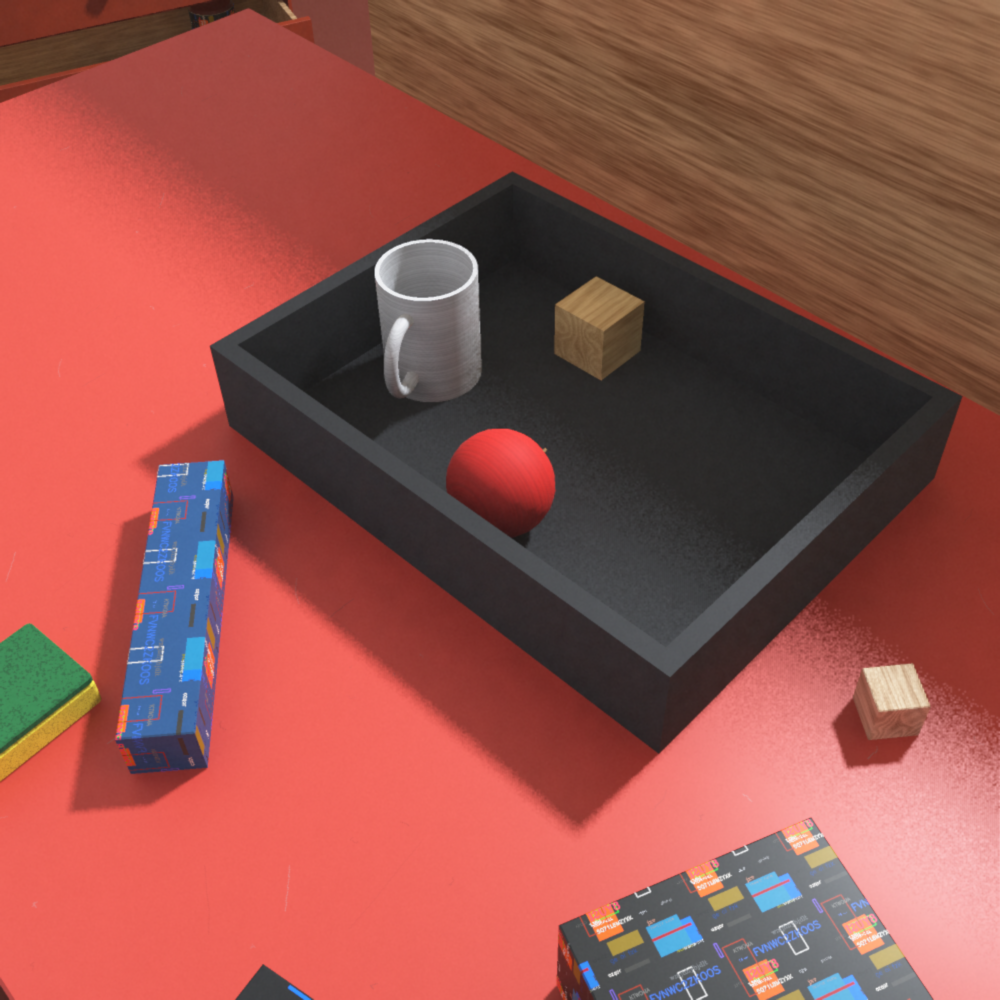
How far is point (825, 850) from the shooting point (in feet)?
1.856

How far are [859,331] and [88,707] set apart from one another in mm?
796

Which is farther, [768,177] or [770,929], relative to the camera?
[768,177]

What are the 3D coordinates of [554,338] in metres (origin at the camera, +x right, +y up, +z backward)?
(0.042, 0.125, -0.935)

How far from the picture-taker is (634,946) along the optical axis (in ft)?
1.758

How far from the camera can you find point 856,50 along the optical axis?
3.298 feet

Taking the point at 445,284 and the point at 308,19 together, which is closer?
the point at 445,284

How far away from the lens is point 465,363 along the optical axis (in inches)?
34.41

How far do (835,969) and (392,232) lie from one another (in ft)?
2.358

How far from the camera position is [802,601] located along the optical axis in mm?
741

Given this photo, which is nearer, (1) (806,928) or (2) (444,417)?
(1) (806,928)

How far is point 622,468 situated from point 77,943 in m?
0.448

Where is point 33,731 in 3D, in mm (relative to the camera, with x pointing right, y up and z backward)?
(-263, -130, -679)

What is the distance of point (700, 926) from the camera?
54.2 cm

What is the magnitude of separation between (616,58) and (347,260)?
39.9cm

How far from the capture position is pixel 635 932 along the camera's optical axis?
0.540m

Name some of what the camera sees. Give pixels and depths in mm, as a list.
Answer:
- mug [429,324]: 835 mm
- box [177,622]: 707 mm

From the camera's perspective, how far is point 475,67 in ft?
4.556
